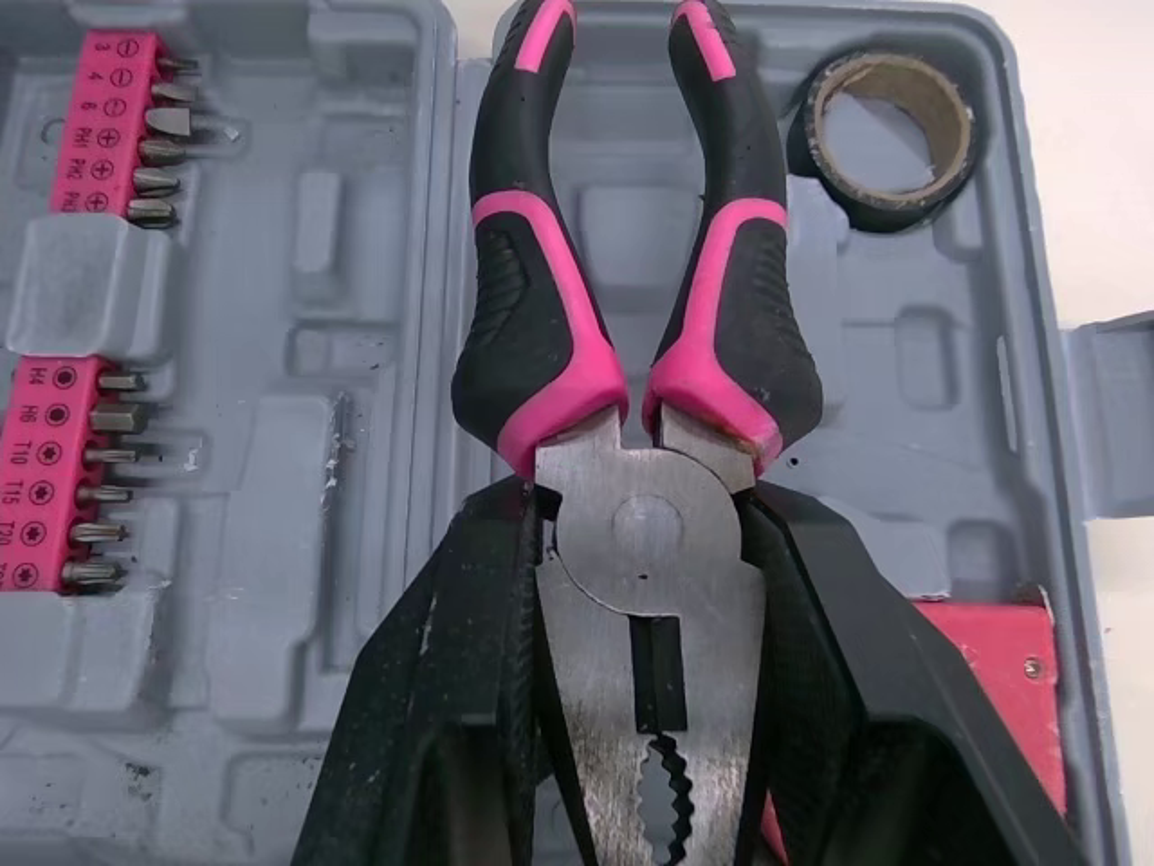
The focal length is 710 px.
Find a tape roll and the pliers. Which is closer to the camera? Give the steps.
Tape roll: at (898, 80), depth ≈ 16.2 cm
Pliers: at (619, 603), depth ≈ 7.7 cm
Depths: 7.7 < 16.2
Answer: pliers
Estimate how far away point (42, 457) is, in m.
0.14
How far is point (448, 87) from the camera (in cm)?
15.2
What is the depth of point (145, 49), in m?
0.16
